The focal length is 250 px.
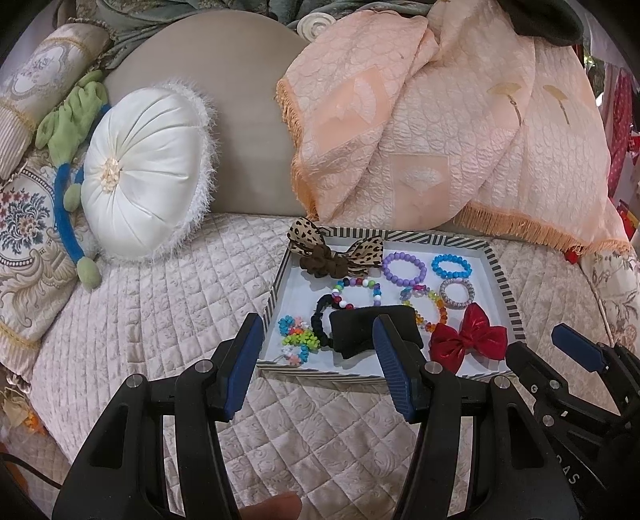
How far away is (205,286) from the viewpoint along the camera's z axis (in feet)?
1.20

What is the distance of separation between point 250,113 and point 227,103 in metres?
0.06

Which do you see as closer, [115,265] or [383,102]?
[383,102]

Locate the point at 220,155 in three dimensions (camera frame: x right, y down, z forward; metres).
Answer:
(-0.200, -0.223, 0.452)

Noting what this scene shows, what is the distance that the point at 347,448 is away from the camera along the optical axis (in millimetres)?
195

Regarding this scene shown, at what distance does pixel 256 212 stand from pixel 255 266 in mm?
188

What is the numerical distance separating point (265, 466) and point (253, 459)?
0.01 meters

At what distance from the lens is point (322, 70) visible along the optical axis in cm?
33.0

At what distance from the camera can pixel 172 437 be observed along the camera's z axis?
0.634 ft

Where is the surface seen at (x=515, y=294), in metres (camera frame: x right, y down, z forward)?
(0.325, 0.052, 0.305)

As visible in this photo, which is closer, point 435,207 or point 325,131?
point 325,131

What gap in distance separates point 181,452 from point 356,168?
400 millimetres

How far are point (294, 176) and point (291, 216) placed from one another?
14.3 cm

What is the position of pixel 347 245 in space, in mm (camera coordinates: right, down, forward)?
(50, -27, 397)

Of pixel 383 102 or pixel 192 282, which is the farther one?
pixel 192 282

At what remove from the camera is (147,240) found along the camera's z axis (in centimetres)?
37.1

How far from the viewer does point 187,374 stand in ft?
0.23

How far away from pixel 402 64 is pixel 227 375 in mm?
453

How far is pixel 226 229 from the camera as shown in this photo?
1.574ft

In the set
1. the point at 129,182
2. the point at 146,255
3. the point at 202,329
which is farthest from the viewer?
the point at 146,255

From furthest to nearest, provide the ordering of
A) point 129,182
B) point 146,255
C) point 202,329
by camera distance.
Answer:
point 146,255
point 129,182
point 202,329

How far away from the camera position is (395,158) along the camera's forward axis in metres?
0.37

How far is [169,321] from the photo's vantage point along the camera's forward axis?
12.46 inches
